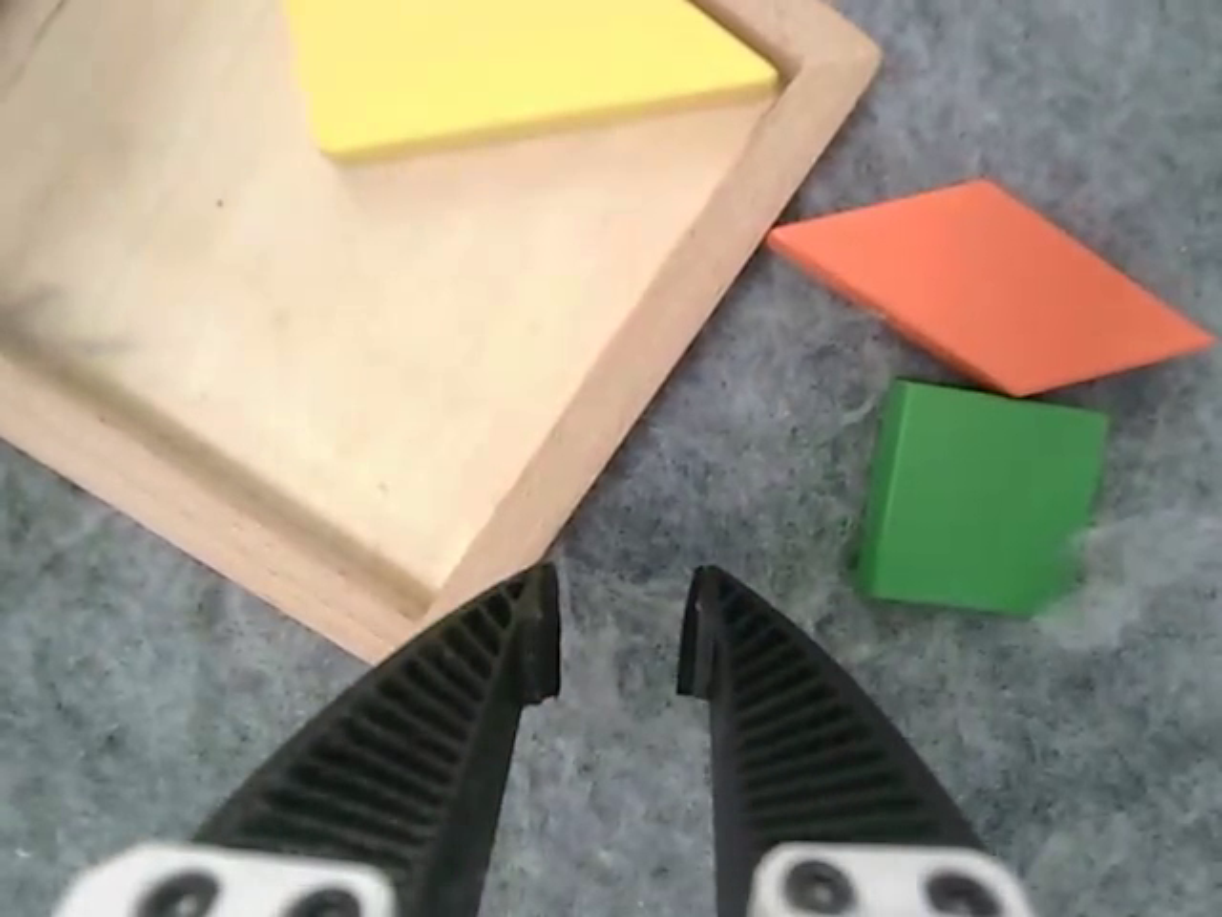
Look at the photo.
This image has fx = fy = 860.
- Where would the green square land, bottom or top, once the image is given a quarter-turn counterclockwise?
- Top
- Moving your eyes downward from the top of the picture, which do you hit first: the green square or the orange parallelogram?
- The orange parallelogram
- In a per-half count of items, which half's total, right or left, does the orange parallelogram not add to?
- Left
